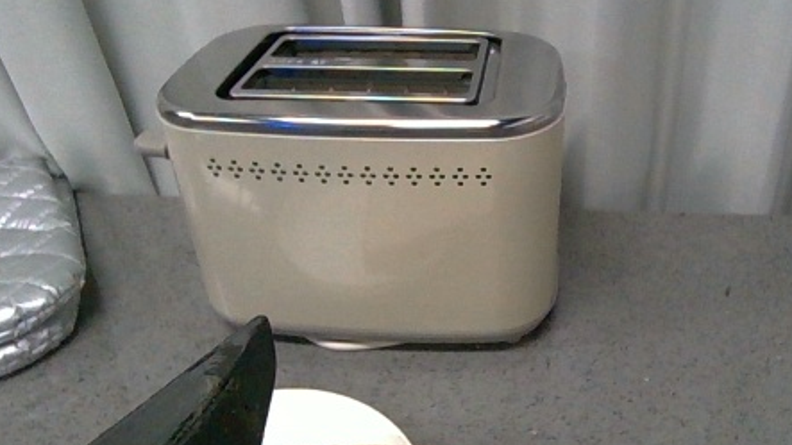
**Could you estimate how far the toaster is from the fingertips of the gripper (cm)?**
32.1

